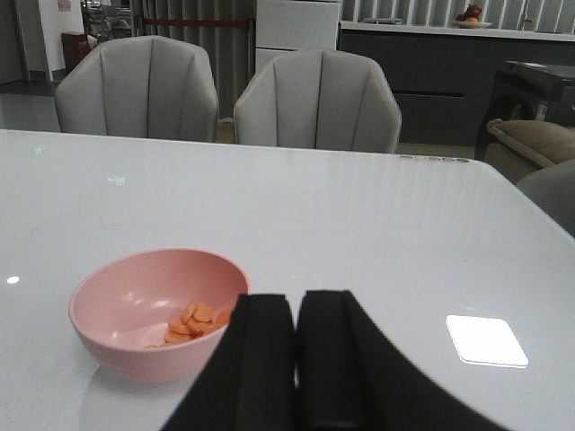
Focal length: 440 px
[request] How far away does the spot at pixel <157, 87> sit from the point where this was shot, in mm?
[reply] Maybe 1383mm.
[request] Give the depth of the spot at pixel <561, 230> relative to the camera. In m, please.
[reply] The depth is 0.621m.
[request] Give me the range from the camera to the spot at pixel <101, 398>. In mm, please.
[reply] Roughly 321mm.
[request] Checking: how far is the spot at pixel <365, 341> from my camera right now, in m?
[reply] That's 0.090m.
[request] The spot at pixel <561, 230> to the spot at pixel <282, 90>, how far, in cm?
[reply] About 88.0cm.
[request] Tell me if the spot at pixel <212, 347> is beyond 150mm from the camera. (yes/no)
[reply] Yes.
